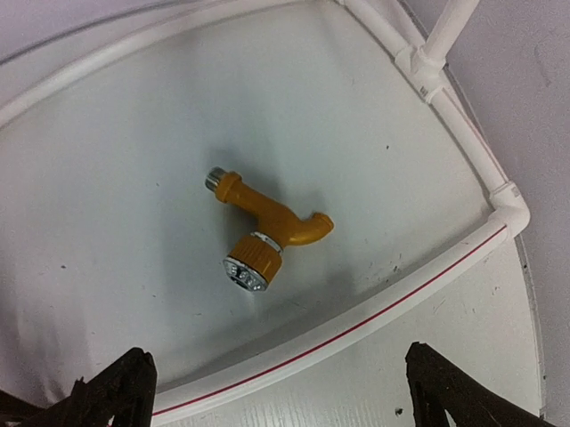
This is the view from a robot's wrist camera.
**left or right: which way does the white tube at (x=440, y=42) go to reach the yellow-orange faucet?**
Left

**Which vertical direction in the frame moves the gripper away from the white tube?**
Down

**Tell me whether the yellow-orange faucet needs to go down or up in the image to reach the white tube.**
Up

